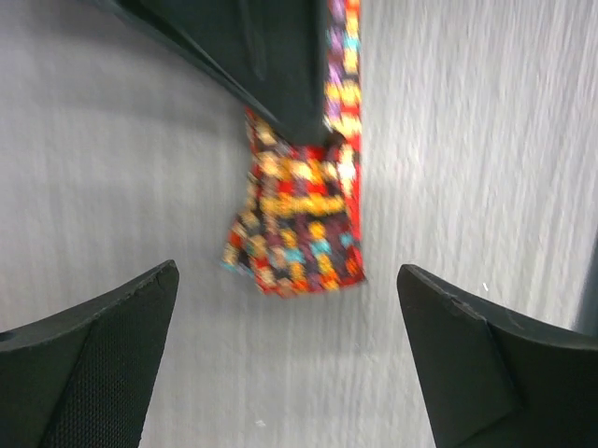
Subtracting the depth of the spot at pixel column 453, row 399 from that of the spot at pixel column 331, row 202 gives 0.051 m.
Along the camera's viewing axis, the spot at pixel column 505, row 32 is 0.171 m out.
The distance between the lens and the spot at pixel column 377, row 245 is 0.186 m.
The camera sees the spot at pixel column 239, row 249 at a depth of 0.169 m.
